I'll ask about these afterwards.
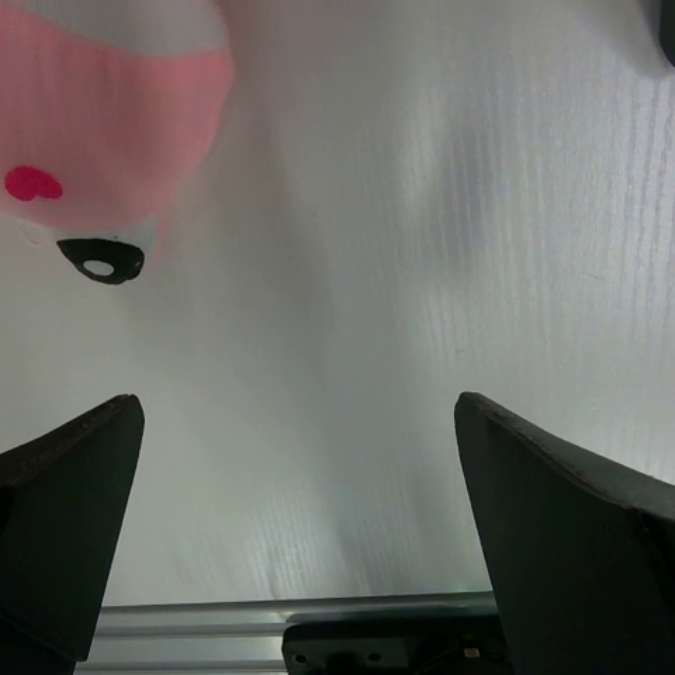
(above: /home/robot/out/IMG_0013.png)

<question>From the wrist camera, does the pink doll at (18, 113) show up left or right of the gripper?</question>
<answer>Left</answer>
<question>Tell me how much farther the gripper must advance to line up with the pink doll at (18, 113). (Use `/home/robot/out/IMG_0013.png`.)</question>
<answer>42 millimetres</answer>
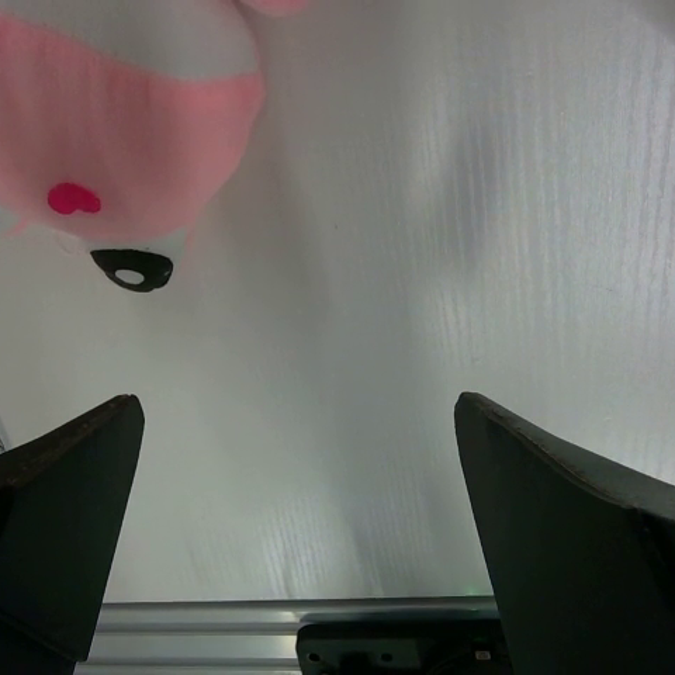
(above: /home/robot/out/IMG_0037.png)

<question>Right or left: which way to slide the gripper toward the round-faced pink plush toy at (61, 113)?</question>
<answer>Left</answer>
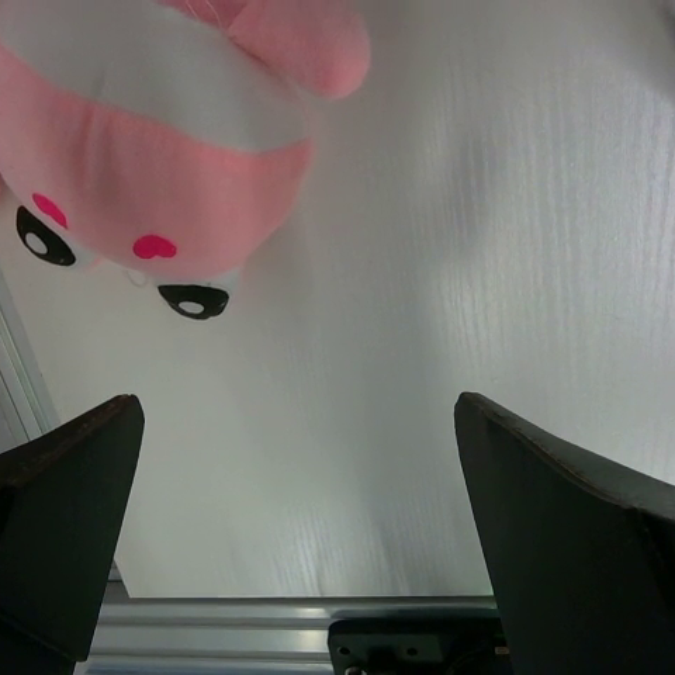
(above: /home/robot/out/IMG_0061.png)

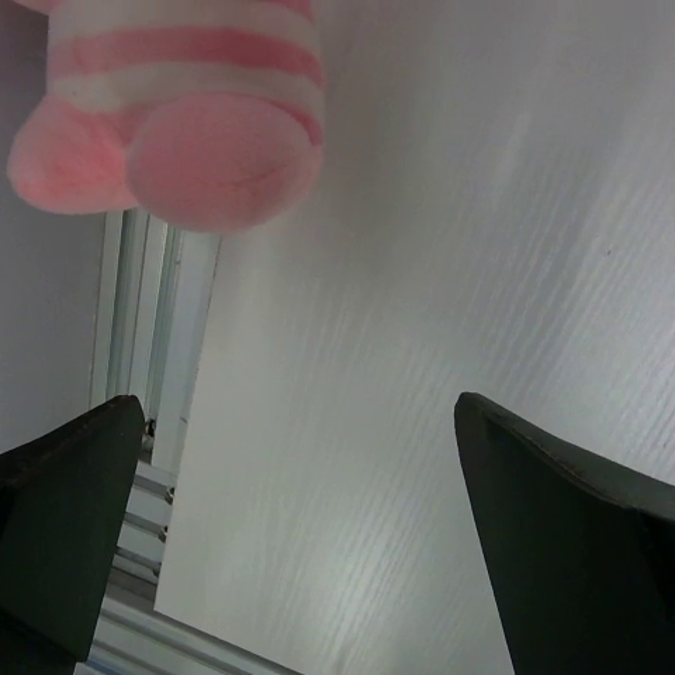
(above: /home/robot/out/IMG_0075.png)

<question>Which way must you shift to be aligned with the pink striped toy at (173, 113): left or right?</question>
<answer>Left</answer>
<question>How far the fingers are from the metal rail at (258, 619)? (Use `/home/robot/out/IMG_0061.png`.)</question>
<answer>252 millimetres</answer>
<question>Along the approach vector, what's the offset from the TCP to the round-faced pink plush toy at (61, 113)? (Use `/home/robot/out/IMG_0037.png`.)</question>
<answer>47 millimetres</answer>
